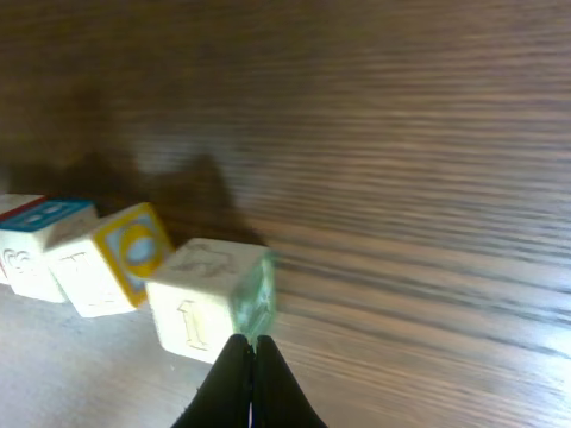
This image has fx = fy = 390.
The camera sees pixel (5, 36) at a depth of 13.7cm.
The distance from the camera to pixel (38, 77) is 14.0cm.
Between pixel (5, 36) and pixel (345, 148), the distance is 13.7cm.
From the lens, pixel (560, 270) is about 10.4cm away.
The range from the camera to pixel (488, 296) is 11.3cm.
